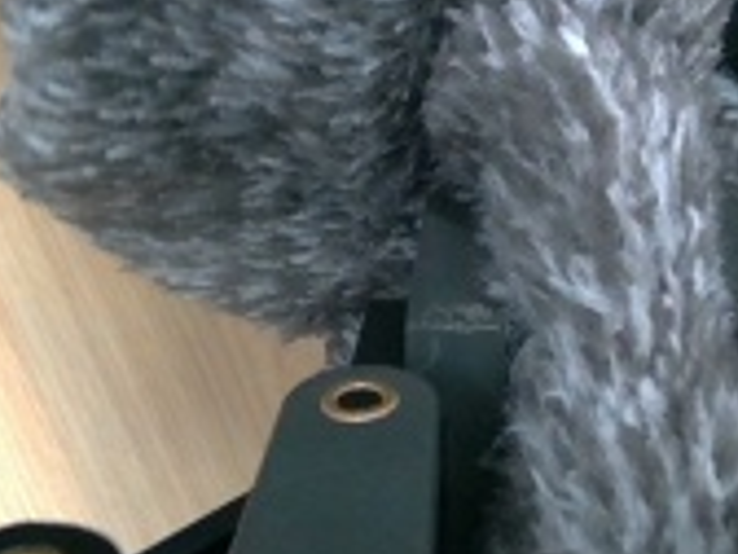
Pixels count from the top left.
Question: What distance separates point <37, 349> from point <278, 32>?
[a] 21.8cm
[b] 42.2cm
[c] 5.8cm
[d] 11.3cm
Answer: d

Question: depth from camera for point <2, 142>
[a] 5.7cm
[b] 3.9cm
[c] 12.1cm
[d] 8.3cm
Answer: c

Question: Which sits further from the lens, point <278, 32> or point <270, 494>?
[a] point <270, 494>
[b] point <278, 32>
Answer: b

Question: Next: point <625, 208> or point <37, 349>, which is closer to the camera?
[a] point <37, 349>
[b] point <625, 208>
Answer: b

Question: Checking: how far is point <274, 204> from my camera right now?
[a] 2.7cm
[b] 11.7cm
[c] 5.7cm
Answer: b

